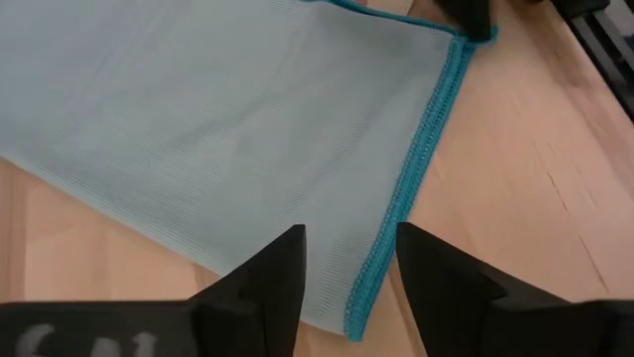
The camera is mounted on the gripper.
<question>does the light blue towel at 234,119 fall within 2.1 inches of gripper tips
Yes or no?</question>
<answer>no</answer>
<question>In 3D, how far are the fingertips from the teal hem at 369,282?</question>
<answer>Close to 1.9 inches.</answer>
